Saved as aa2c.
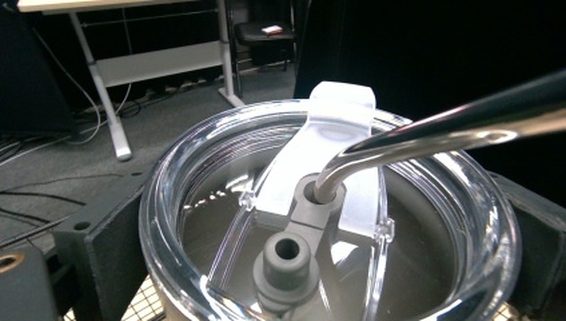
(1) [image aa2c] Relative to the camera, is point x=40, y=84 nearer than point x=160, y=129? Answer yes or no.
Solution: yes
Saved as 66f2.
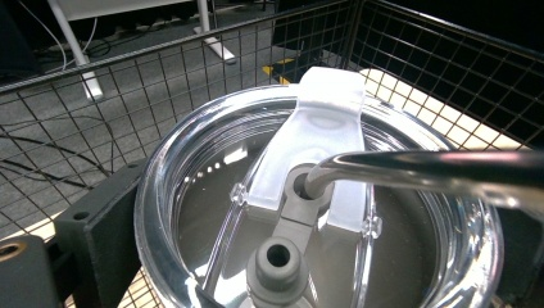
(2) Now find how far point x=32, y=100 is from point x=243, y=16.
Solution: 1.49 m
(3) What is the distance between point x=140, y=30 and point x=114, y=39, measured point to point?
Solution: 0.19 m
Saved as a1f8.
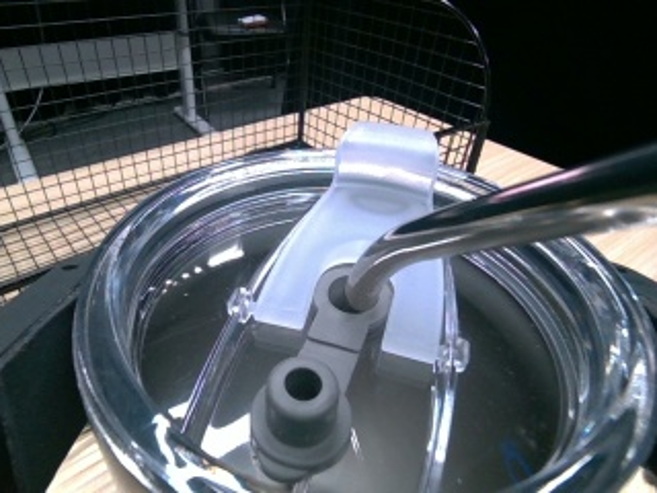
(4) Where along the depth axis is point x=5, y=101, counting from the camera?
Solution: 1.56 m
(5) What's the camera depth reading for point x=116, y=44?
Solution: 1.74 m
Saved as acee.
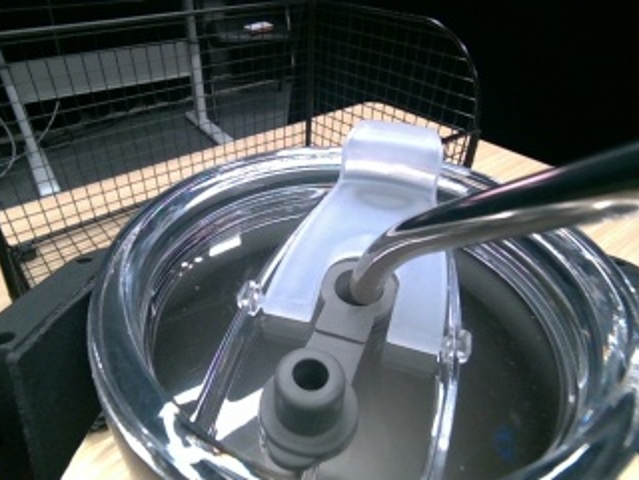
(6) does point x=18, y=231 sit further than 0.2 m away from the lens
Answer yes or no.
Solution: yes
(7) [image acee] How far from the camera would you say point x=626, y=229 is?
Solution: 0.42 m
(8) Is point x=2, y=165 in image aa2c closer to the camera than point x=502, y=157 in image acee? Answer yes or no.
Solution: no
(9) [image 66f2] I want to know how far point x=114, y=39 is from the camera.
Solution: 1.79 m
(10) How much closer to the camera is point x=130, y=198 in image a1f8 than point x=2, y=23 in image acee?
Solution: 1.12 m
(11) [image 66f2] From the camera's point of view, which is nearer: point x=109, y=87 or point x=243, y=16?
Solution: point x=109, y=87
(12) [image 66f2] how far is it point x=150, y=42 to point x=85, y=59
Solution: 0.41 m
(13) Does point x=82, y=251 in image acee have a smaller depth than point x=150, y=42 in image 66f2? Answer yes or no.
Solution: yes
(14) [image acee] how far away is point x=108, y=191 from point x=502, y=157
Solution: 0.47 m
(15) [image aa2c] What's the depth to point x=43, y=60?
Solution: 1.22 m
